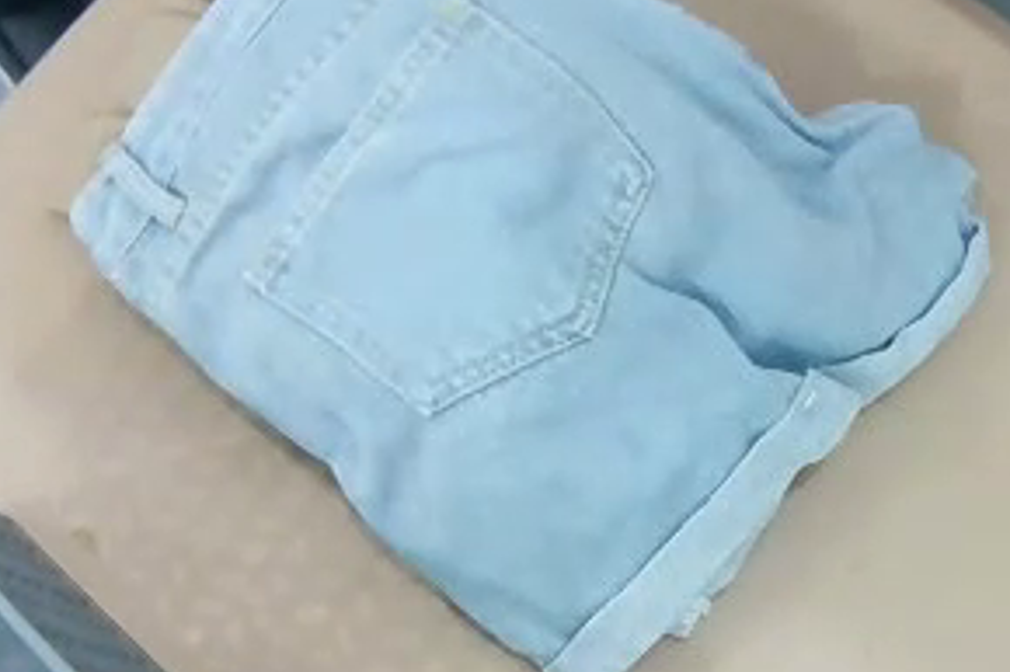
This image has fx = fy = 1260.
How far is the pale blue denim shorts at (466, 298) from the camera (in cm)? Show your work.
Real size ≈ 20.7 cm
Opposite edges: (327, 460), (703, 26)
Apparent size = √((703 - 327)² + (460 - 26)²) = 574 px
Depth = focal length · real size / apparent size = 1260 · 20.7 / 574 = 45.4 cm
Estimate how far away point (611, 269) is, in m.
0.42
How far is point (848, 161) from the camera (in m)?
0.45
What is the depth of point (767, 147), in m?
0.44
